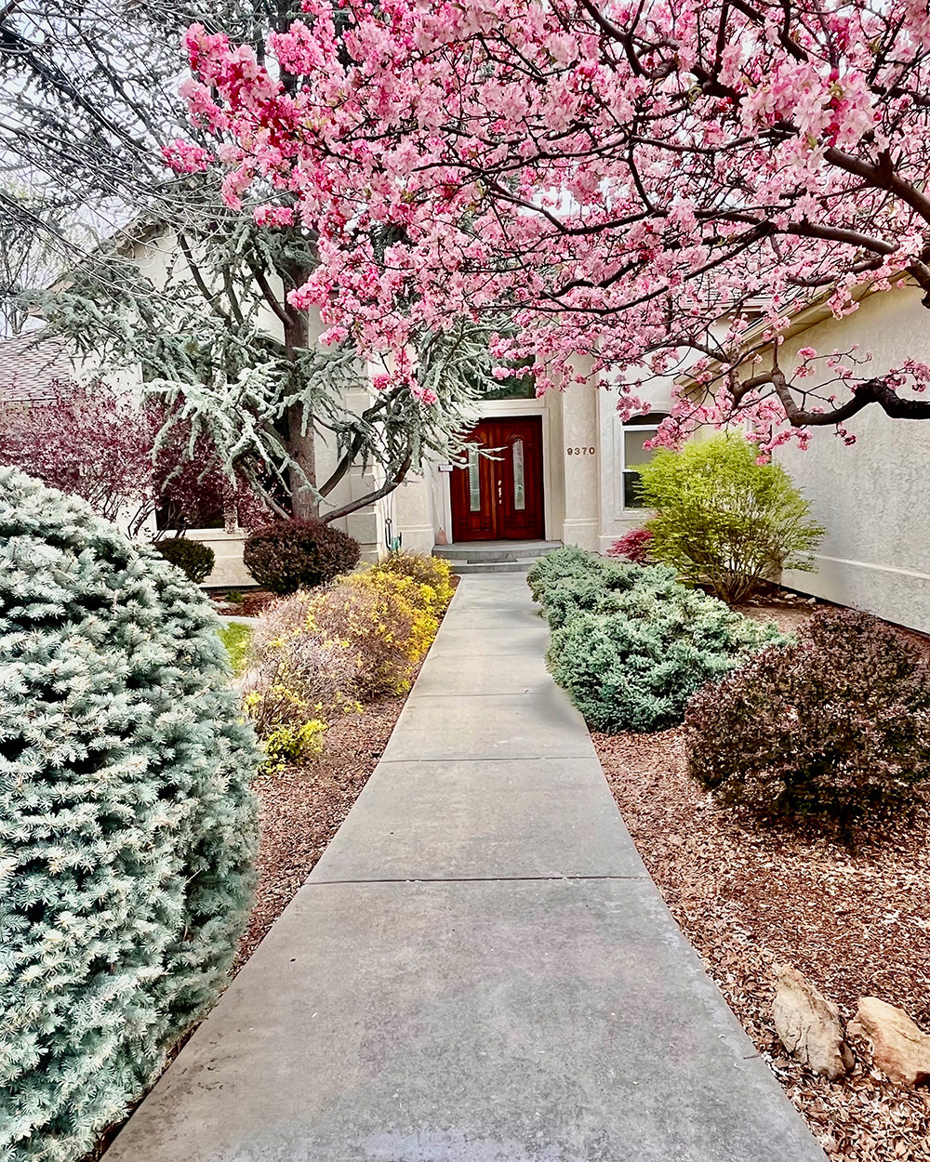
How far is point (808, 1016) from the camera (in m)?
1.91
